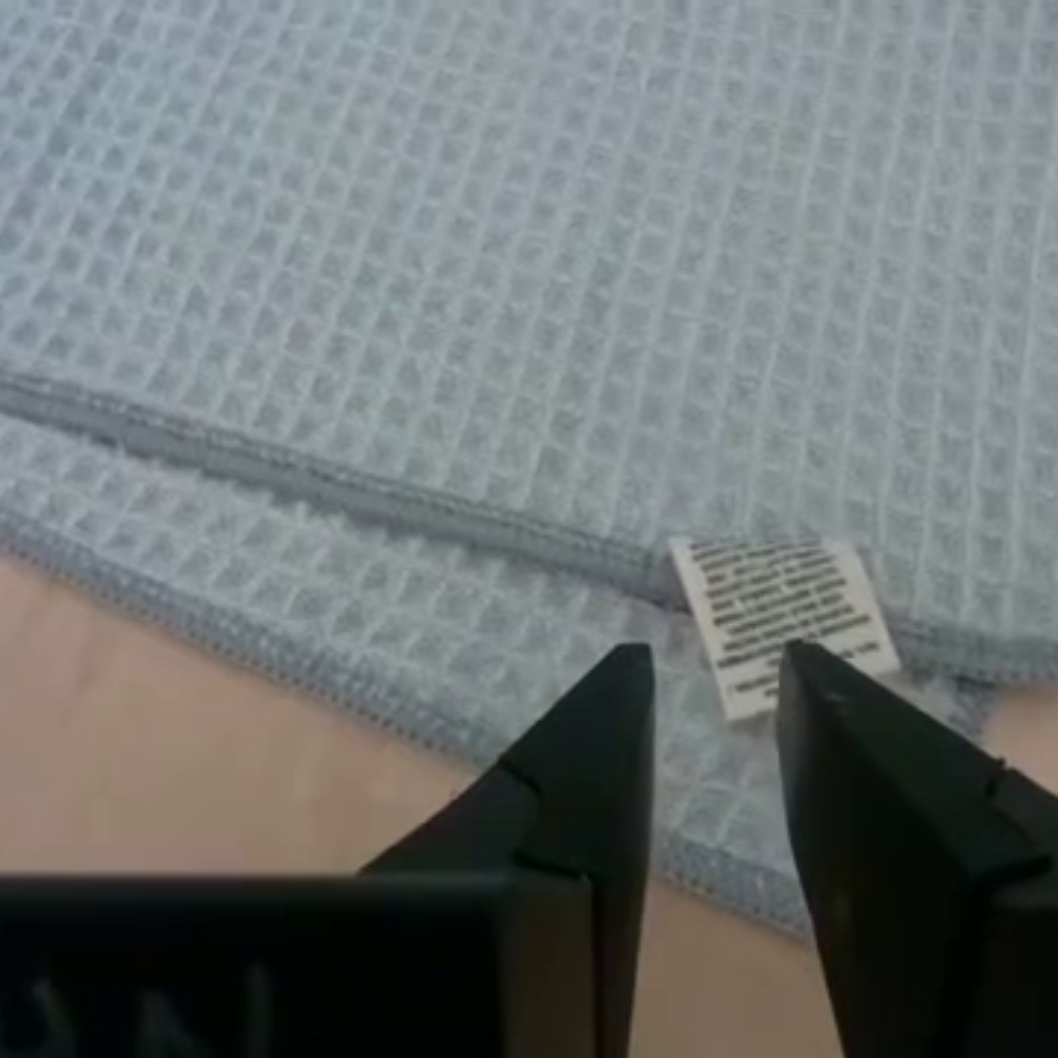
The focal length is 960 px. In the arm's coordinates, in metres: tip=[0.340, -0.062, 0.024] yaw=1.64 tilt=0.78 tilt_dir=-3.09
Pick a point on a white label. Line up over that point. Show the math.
White label: pixel (783, 615)
Where the gripper would land: (686, 768)
Error right in the picture ≈ 0.016 m
Error up in the picture ≈ 0.023 m
Picture right, in the arm's axes = (cos(yaw), sin(yaw)) = (cos(1.64), sin(1.64)) = (-0.069, 0.998)
Picture up, in the arm's axes = (-sin(yaw), cos(yaw)) = (-0.998, -0.069)
Move = error right × picture right + error up × picture up = 0.016 × (-0.069, 0.998) + 0.023 × (-0.998, -0.069) = (-0.024, 0.014) m
Goal = tip + move = (0.340, -0.062) + (-0.024, 0.014) = (0.316, -0.048) m
Length of the move = √((-0.024)² + 0.014²) = 0.028 m
Lined up already (within 0.02 m)? 0.028 ≥ 0.02, so no
